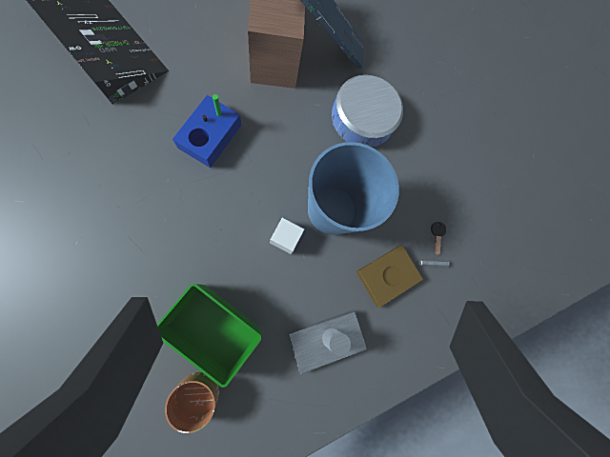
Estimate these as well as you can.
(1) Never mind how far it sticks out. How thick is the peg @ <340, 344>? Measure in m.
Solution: 0.021 meters
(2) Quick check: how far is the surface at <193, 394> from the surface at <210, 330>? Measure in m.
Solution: 0.063 meters
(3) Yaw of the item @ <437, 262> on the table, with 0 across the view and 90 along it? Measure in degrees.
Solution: 2°
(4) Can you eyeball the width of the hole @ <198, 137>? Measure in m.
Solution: 0.022 meters
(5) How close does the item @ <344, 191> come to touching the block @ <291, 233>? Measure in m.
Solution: 0.014 meters
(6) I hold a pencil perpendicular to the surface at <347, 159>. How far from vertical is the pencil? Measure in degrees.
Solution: 82°
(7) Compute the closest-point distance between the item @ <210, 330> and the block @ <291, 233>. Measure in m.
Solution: 0.080 meters
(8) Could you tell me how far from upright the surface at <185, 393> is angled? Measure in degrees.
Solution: 90°
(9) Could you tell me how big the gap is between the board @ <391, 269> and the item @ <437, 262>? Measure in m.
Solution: 0.010 meters
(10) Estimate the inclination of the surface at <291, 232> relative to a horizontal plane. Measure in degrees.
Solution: 0°
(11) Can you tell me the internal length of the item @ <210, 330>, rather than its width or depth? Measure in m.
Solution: 0.081 meters
